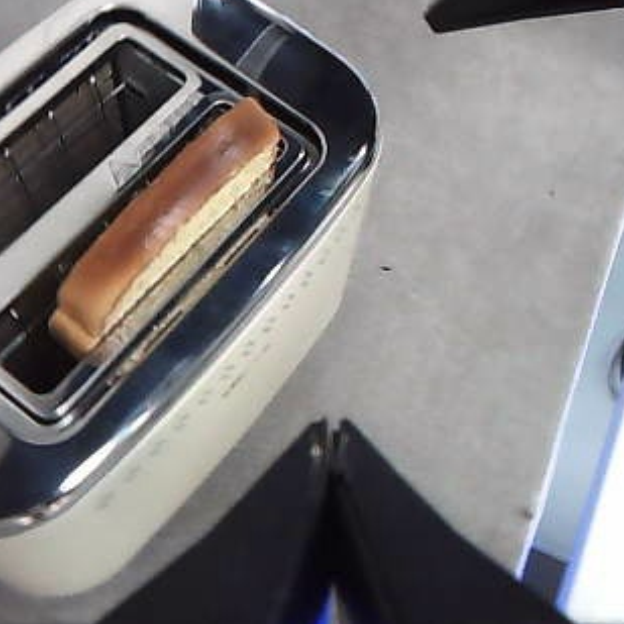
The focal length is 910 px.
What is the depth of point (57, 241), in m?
0.354
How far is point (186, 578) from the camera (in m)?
0.087
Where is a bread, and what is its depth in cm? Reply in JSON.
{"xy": [170, 245], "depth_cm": 33.0}
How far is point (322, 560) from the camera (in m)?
0.110
